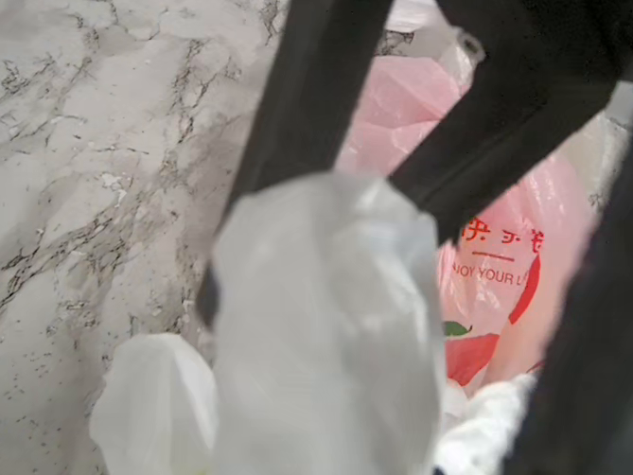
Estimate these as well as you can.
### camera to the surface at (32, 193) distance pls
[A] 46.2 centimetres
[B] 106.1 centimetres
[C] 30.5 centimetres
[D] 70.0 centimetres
[A]

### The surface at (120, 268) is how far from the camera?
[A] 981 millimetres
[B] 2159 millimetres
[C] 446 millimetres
[C]

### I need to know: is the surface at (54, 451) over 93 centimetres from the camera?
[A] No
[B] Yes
[A]

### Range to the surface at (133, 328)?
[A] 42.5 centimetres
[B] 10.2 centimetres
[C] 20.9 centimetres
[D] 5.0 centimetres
[A]

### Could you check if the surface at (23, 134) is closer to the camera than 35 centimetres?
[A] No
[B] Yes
[A]

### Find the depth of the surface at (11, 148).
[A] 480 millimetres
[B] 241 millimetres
[A]

